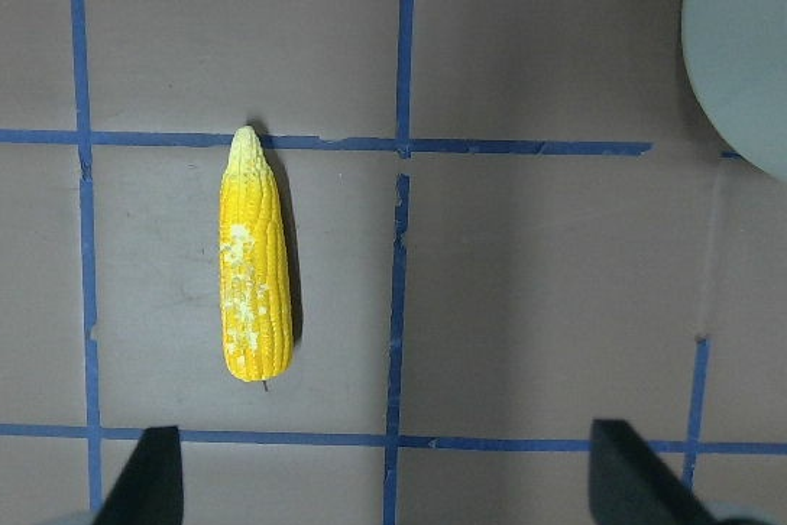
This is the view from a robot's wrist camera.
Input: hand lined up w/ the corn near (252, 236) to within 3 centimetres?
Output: nope
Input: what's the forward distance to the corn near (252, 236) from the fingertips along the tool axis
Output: 31.1 centimetres
